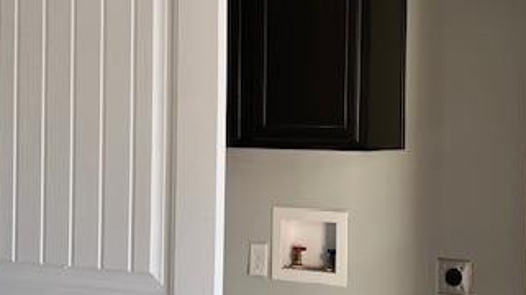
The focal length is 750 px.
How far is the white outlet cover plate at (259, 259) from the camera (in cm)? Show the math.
Endpoints: (259, 242), (258, 276)
Real span ≈ 12.0 cm
Span in the image = √((259 - 258)² + (276 - 242)²) = 34 px
Distance = focal length · real span / span in the image = 750 · 12.0 / 34 = 264.7 cm
